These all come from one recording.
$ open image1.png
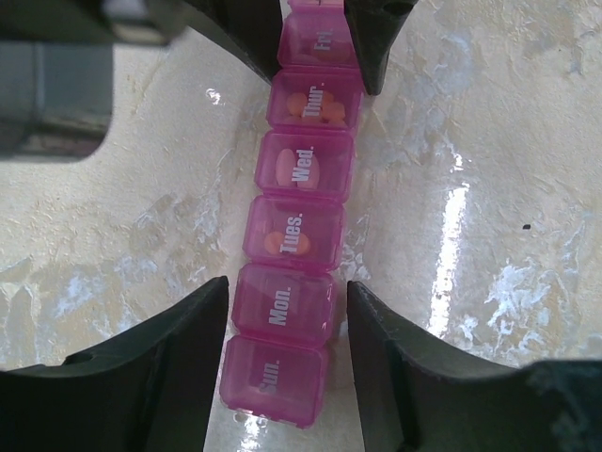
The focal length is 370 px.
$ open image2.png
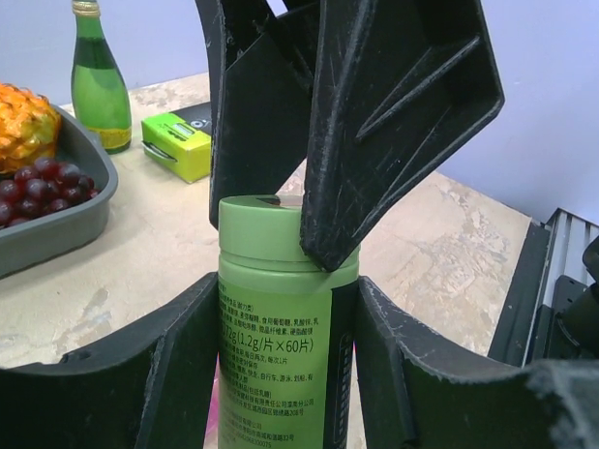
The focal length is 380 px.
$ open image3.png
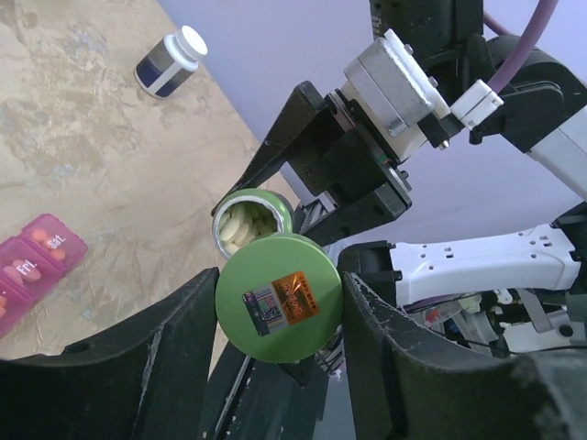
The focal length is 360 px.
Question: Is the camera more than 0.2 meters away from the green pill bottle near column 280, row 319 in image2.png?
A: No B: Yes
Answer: A

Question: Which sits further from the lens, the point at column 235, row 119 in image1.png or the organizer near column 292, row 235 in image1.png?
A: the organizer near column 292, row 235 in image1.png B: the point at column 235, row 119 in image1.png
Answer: B

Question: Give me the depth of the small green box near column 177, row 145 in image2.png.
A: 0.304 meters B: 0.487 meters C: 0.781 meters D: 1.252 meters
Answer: B

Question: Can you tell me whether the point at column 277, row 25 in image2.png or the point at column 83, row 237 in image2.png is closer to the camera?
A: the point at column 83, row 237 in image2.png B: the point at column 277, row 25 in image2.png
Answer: B

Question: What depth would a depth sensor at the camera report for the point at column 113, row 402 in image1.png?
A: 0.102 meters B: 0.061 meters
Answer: B

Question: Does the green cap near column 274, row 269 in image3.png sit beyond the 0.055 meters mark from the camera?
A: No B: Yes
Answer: B

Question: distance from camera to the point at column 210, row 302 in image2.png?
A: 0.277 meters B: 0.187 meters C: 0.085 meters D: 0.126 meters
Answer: D

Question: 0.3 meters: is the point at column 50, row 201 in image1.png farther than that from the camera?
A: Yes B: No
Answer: B

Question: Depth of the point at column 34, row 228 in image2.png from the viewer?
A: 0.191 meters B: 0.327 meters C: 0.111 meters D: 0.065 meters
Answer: B

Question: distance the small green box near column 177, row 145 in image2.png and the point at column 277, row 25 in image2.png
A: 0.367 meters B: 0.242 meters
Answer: A

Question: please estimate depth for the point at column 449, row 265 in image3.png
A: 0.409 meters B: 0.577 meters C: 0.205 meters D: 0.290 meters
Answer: A

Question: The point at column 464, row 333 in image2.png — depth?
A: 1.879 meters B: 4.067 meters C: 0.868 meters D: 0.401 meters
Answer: D

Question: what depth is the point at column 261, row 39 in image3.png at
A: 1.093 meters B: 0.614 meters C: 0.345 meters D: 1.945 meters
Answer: B

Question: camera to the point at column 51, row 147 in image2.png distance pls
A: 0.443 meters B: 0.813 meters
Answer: A

